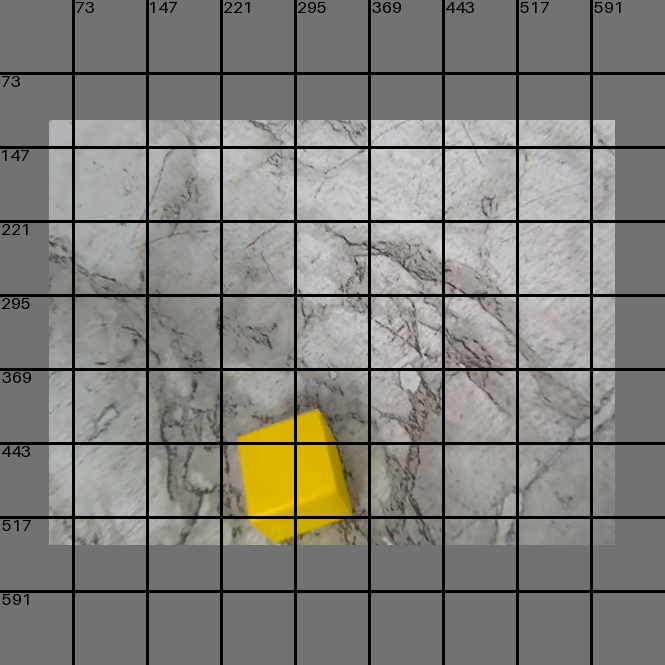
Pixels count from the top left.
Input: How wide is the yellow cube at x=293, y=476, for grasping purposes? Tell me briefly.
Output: 35 mm, roughly.
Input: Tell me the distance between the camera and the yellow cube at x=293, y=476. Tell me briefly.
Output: 186 mm.
